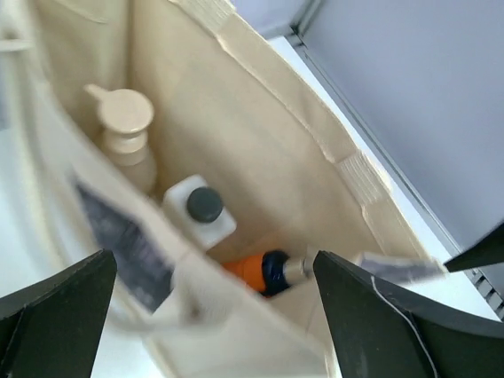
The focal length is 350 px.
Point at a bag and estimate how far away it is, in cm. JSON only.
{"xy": [240, 123], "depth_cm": 30.8}
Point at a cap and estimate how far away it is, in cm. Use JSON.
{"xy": [205, 206], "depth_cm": 34.5}
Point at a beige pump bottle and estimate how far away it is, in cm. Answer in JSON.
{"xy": [126, 113], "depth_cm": 31.4}
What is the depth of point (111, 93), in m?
0.318
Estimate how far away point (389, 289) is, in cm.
9.9
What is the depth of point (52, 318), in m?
0.093
